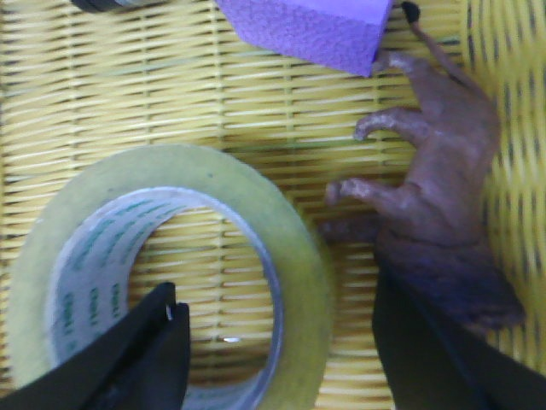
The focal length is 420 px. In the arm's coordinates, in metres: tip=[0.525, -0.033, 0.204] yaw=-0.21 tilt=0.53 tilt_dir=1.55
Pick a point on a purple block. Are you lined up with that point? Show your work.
Purple block: at (330, 33)
Where the gripper would land: (285, 306)
Gap right in the image ≈ 0.018 m
Gap up in the image ≈ 0.092 m
Image right, in the arm's axes = (cos(yaw), sin(yaw)) = (cos(-0.21), sin(-0.21)) = (0.978, -0.208)
Image up, in the arm's axes = (-sin(yaw), cos(yaw)) = (0.208, 0.978)
Move = gap right × image right + gap up × image up = 0.018 × (0.978, -0.208) + 0.092 × (0.208, 0.978) = (0.037, 0.086) m
New position = tip + move = (0.525, -0.033) + (0.037, 0.086) = (0.562, 0.053) m
Length of the move = √(0.037² + 0.086²) = 0.094 m
Lined up (within 0.02 m)? 0.094 ≥ 0.02, so no
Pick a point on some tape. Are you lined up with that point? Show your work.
Tape: at (84, 243)
Where the gripper would land: (285, 306)
Gap right in the image ≈ -0.069 m
Gap up in the image ≈ 0.022 m
Image right, in the arm's axes = (cos(yaw), sin(yaw)) = (cos(-0.21), sin(-0.21)) = (0.978, -0.208)
Image up, in the arm's axes = (-sin(yaw), cos(yaw)) = (0.208, 0.978)
Move = gap right × image right + gap up × image up = -0.069 × (0.978, -0.208) + 0.022 × (0.208, 0.978) = (-0.063, 0.036) m
New position = tip + move = (0.525, -0.033) + (-0.063, 0.036) = (0.462, 0.003) m
Length of the move = √((-0.063)² + 0.036²) = 0.073 m
Lined up (within 0.02 m)? 0.073 ≥ 0.02, so no
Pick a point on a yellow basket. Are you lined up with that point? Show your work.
Yellow basket: at (97, 85)
Where the gripper would land: (285, 306)
Gap right in the image ≈ -0.092 m
Gap up in the image ≈ 0.100 m
Image right, in the arm's axes = (cos(yaw), sin(yaw)) = (cos(-0.21), sin(-0.21)) = (0.978, -0.208)
Image up, in the arm's axes = (-sin(yaw), cos(yaw)) = (0.208, 0.978)
Move = gap right × image right + gap up × image up = -0.092 × (0.978, -0.208) + 0.100 × (0.208, 0.978) = (-0.069, 0.117) m
New position = tip + move = (0.525, -0.033) + (-0.069, 0.117) = (0.456, 0.084) m
Length of the move = √((-0.069)² + 0.117²) = 0.136 m
Lined up (within 0.02 m)? 0.136 ≥ 0.02, so no
